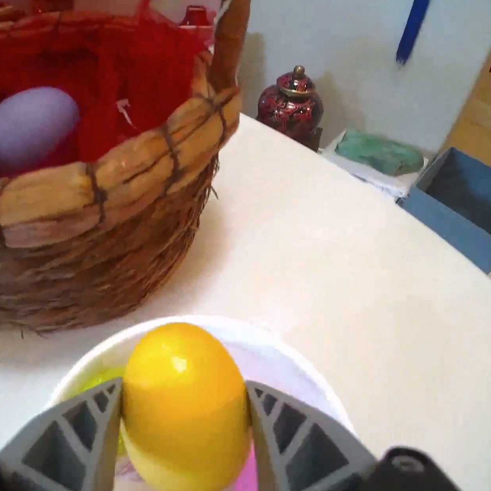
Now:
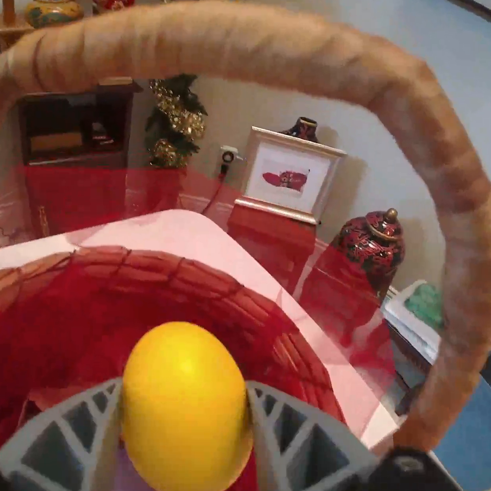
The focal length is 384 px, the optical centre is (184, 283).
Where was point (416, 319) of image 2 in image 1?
[350, 161]
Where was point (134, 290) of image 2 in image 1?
[28, 48]
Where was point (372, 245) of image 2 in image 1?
[290, 106]
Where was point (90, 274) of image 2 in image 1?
out of view
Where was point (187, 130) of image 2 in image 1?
hidden
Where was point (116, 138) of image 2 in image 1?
hidden
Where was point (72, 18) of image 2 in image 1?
out of view
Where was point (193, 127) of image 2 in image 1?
hidden
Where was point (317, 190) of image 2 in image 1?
hidden
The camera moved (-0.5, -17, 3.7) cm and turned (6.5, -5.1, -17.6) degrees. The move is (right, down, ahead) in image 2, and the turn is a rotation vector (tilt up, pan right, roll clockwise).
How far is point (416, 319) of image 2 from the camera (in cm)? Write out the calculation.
Match in image 1: (350, 161)
Lens distortion: too large to triangulate
Depth by eye ~ 109.5 cm
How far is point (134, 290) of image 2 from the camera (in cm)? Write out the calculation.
Match in image 1: (28, 48)
Lens distortion: too large to triangulate
Depth by eye ~ 25.2 cm
